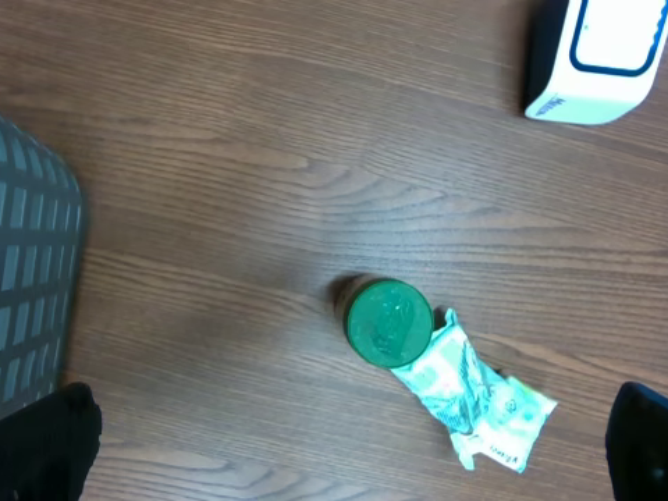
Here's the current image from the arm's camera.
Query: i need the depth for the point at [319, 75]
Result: Around 417mm
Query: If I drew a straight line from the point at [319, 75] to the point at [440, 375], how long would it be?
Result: Around 290mm
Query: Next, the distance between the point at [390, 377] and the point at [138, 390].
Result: Around 228mm
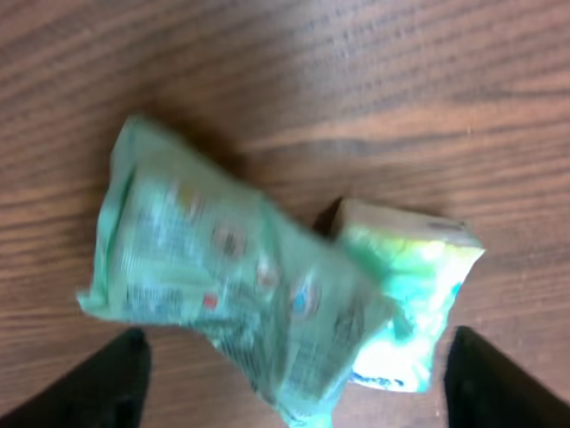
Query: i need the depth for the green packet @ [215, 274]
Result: Around 129mm
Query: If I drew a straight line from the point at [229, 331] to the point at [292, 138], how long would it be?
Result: Around 76mm
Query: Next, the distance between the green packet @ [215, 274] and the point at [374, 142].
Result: Around 79mm
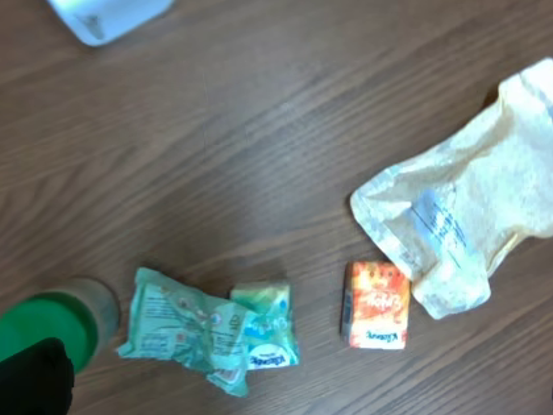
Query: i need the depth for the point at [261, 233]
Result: Around 394mm
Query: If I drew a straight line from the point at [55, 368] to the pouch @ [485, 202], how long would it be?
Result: Around 373mm
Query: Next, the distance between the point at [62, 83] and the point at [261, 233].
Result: Around 219mm
